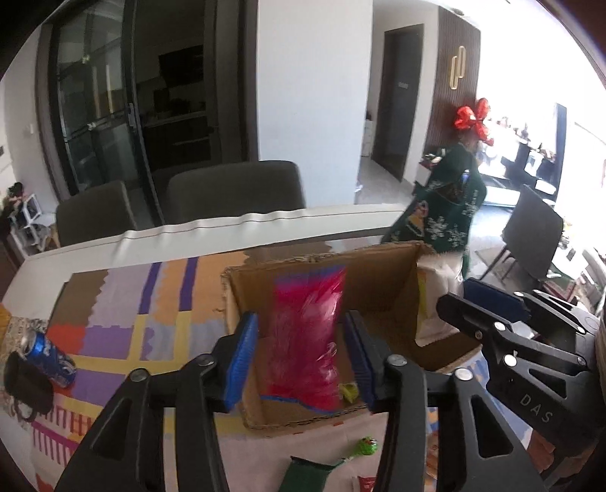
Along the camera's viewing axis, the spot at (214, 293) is 38 centimetres out.
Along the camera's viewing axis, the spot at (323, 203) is 149 centimetres out.
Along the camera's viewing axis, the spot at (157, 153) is 258 centimetres out.
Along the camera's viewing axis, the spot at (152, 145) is 249 centimetres out.
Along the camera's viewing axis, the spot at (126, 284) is 38 centimetres out.
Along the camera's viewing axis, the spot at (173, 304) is 36 centimetres out.
